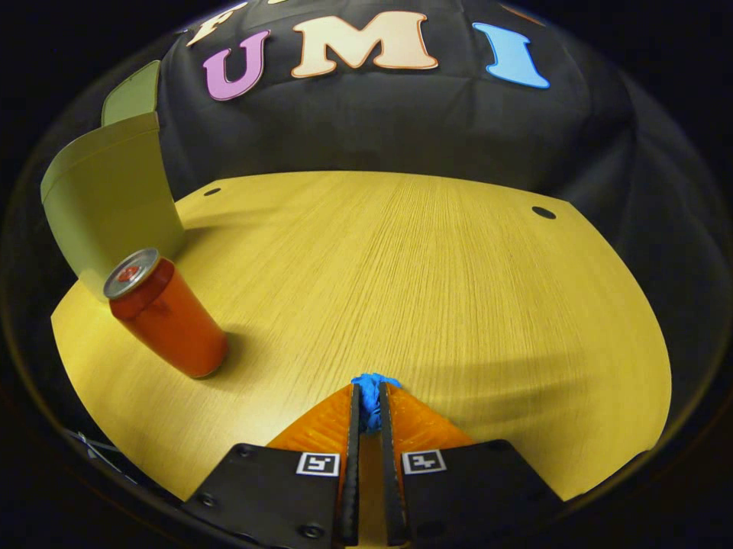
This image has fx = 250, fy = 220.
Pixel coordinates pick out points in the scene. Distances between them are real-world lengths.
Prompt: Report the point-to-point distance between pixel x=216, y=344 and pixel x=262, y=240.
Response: I get 21.5cm.

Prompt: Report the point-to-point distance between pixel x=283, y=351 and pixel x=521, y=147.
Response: I get 68.9cm.

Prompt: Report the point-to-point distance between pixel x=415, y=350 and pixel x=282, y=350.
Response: I get 11.7cm.

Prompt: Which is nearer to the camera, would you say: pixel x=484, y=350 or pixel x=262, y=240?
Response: Pixel x=484, y=350, it seems.

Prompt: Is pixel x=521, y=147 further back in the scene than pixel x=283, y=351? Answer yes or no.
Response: Yes.

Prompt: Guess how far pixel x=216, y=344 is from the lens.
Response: Approximately 17.4cm.

